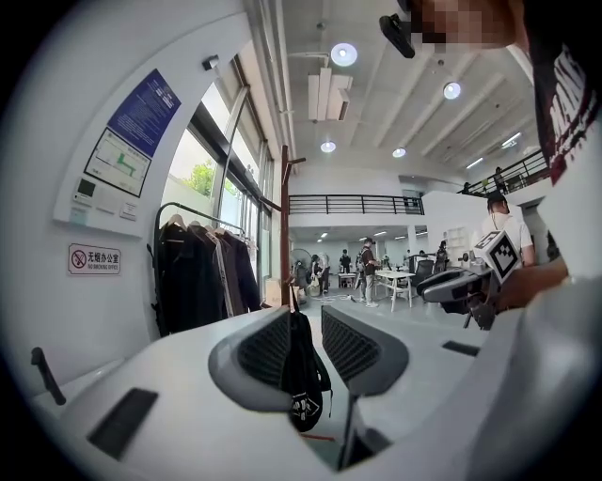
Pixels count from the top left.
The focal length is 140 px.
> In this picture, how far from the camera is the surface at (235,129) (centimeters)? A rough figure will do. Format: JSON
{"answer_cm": 172}
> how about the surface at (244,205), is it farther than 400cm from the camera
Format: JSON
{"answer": false}
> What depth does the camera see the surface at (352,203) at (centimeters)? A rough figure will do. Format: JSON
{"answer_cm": 529}
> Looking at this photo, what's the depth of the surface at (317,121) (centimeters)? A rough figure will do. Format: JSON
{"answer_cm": 378}
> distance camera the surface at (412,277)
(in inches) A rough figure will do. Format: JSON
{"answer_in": 111}
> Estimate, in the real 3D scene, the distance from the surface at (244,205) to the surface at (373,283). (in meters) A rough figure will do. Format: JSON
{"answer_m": 3.27}
